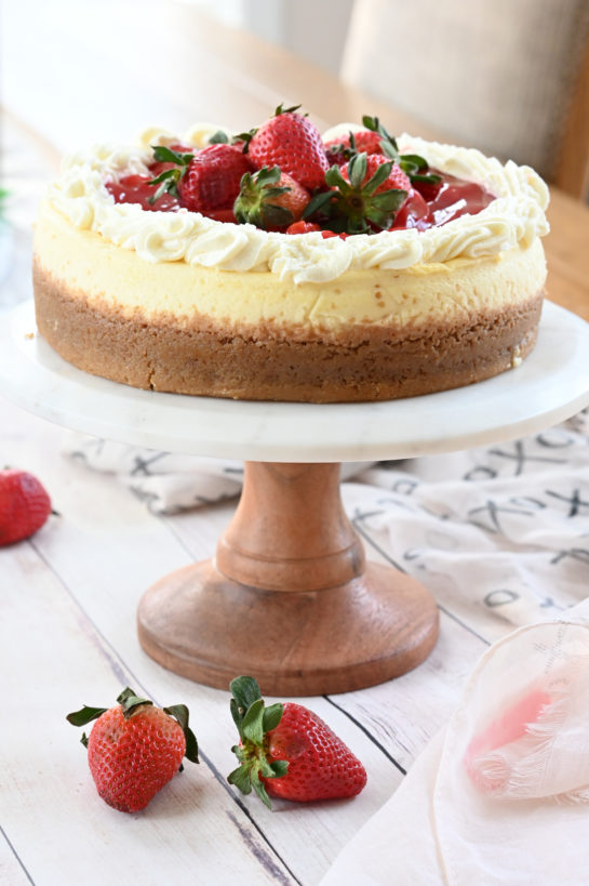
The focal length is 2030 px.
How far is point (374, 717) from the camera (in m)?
0.934
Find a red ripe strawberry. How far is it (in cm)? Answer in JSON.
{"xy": [289, 751], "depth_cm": 85.3}
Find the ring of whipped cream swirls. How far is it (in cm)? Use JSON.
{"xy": [298, 249], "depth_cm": 86.9}
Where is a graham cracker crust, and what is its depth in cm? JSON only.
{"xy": [280, 357], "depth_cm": 87.5}
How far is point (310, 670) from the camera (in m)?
0.948
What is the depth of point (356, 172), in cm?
90.2
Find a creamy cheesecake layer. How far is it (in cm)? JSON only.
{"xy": [277, 294], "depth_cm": 86.7}
